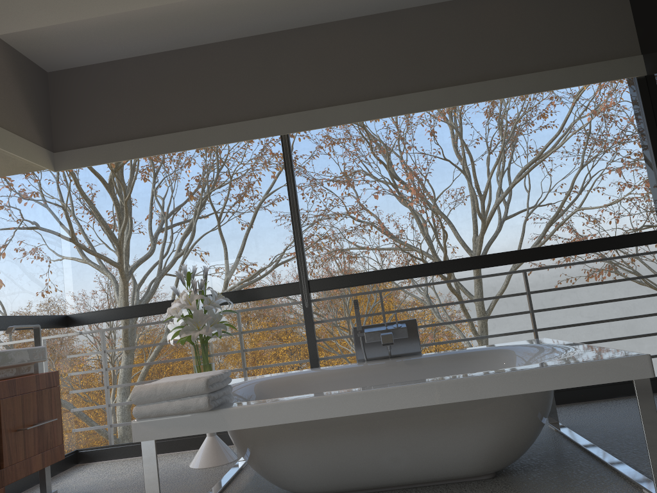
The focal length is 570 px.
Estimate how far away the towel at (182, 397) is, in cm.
232.0
